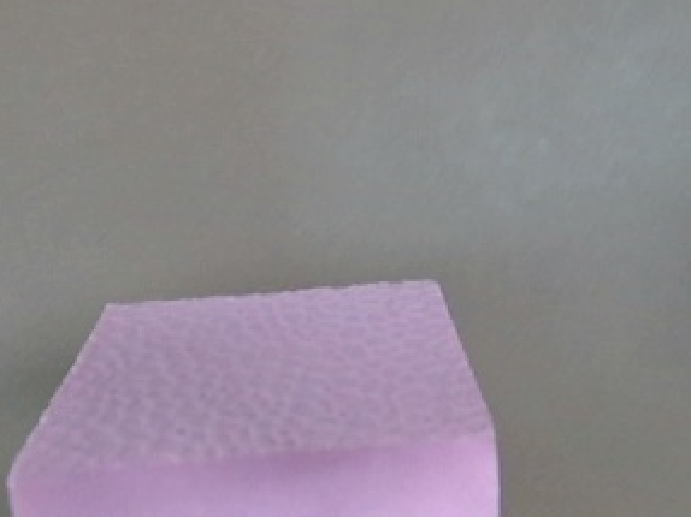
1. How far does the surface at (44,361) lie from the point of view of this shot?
15.2 inches
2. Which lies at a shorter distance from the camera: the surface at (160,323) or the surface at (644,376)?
the surface at (160,323)
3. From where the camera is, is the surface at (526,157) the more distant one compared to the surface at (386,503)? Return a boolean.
true
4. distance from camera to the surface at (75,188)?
15.0 inches
